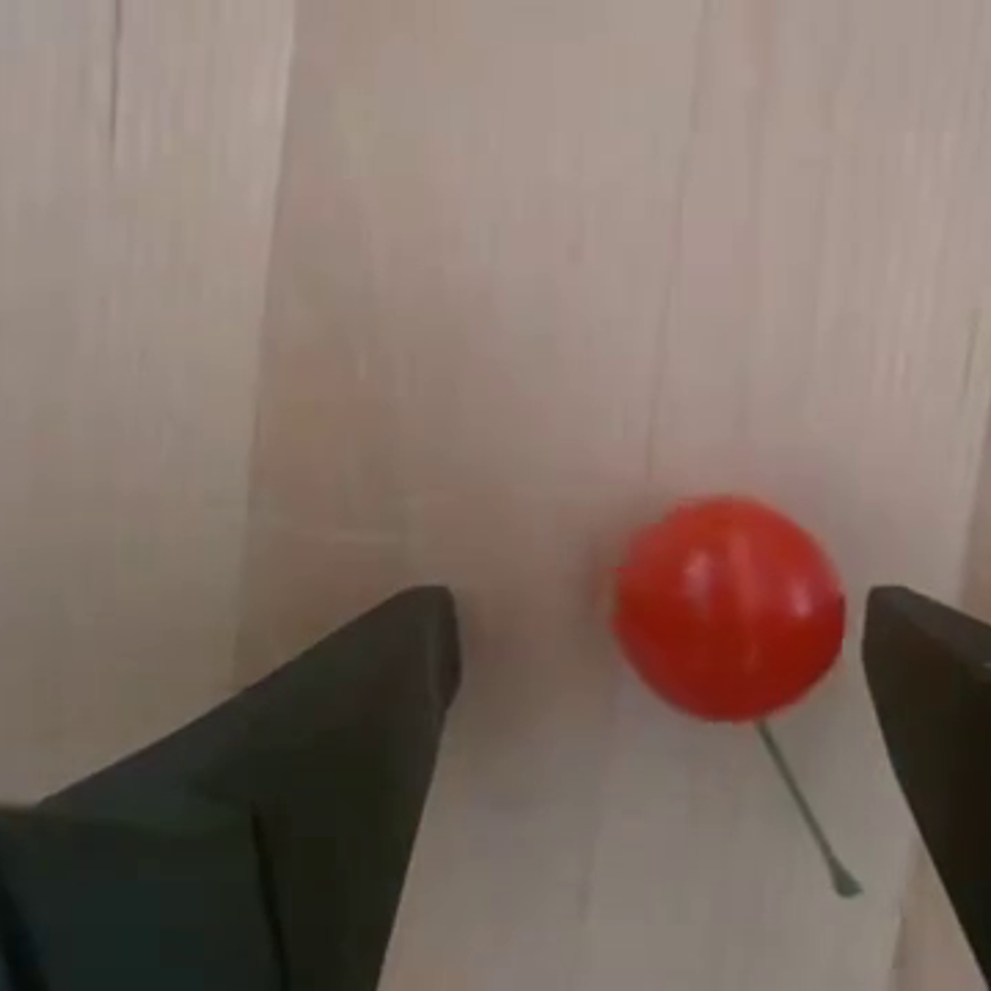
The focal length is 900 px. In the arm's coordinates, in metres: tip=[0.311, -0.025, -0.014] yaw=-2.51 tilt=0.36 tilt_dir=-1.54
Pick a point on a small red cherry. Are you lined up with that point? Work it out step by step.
Small red cherry: at (725, 606)
Where the gripper would land: (639, 641)
Gap right in the picture ~ 0.004 m
Gap up in the picture ~ 0.007 m
Picture right, in the arm's axes = (cos(yaw), sin(yaw)) = (cos(-2.51), sin(-2.51)) = (-0.807, -0.590)
Picture up, in the arm's axes = (-sin(yaw), cos(yaw)) = (0.590, -0.807)
Move = gap right * picture right + gap up * picture up = 0.004 * (-0.807, -0.590) + 0.007 * (0.590, -0.807) = (0.001, -0.008) m
Goal = tip + move = (0.311, -0.025) + (0.001, -0.008) = (0.312, -0.033) m
Distance to move = sqrt(0.001**2 + (-0.008)**2) = 0.008 m
Lined up (within 0.02 m)? 0.008 < 0.02, so yes
